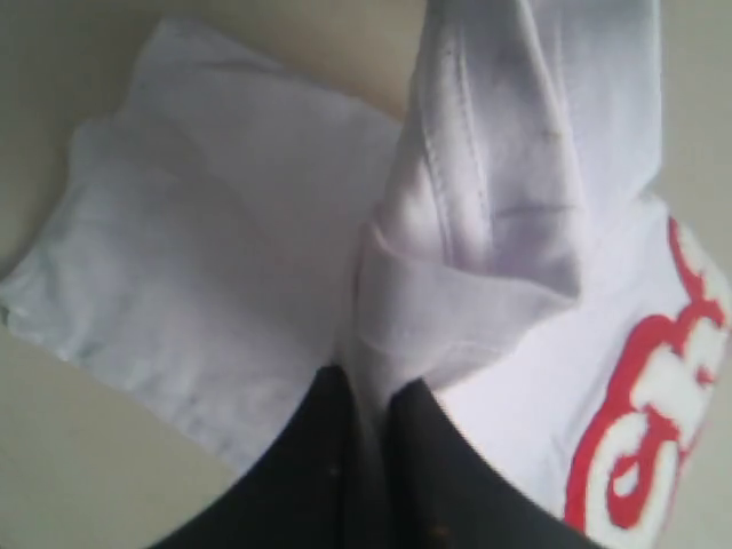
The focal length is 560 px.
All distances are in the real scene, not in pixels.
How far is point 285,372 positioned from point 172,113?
16.3cm

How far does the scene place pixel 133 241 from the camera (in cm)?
31.9

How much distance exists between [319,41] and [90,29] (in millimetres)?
136

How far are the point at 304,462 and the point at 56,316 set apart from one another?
290mm

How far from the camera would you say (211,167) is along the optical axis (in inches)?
12.69

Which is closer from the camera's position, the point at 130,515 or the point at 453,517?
the point at 453,517

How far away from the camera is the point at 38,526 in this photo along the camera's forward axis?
0.32 metres

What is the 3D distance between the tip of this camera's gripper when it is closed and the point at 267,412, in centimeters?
20.0

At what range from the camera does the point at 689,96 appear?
0.33 meters

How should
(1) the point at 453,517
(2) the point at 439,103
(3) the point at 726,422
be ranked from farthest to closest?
(3) the point at 726,422 > (2) the point at 439,103 > (1) the point at 453,517

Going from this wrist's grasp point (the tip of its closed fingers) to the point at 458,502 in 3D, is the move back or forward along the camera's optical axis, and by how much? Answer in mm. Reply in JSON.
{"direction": "back", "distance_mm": 50}

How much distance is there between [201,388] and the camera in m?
0.31

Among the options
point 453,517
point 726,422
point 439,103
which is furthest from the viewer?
point 726,422

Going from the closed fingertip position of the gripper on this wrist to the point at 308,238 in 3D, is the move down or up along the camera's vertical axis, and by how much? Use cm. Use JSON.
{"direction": "up", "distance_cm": 4.1}

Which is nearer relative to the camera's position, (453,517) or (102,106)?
(453,517)

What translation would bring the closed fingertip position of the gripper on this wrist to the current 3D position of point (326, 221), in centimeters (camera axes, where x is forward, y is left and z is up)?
(18.7, 2.2, 5.0)

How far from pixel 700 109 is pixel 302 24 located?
0.24 meters

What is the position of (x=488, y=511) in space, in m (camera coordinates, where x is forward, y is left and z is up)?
(0.068, -0.015, -0.031)

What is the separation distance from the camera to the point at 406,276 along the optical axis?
112 millimetres

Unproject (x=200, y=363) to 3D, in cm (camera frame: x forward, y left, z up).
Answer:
(31.3, 9.0, -6.2)

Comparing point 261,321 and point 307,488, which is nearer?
point 307,488

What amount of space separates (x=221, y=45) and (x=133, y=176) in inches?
3.69

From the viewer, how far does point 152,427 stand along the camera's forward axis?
0.32 meters

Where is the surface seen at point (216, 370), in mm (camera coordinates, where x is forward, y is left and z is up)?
(311, 81, -65)

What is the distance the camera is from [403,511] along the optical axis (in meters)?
0.07

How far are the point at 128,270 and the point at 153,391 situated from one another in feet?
0.23

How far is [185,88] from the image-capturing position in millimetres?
332
